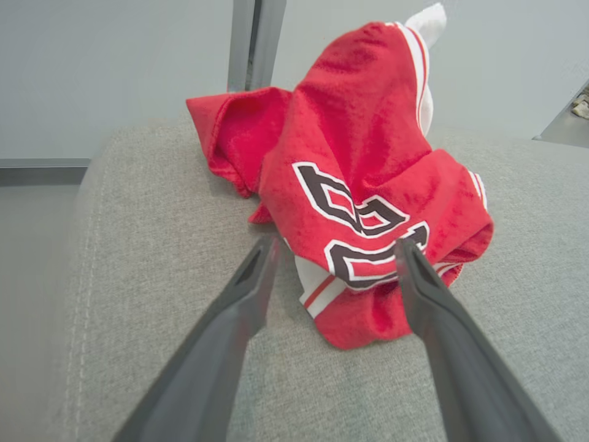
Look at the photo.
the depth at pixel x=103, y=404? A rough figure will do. Approx. 15 cm
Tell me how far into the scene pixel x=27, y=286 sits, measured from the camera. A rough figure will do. Approx. 49 cm
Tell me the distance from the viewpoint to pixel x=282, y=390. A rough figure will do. Approx. 14 cm
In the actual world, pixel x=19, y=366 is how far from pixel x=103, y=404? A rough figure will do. Approx. 40 cm
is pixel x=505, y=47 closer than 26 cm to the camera No
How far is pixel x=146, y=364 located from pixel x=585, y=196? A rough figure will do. Approx. 50 cm
